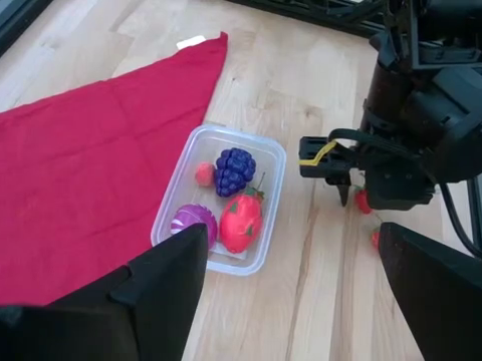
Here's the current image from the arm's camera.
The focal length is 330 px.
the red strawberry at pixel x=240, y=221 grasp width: 4.6 cm
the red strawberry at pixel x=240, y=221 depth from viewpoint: 36.0 cm
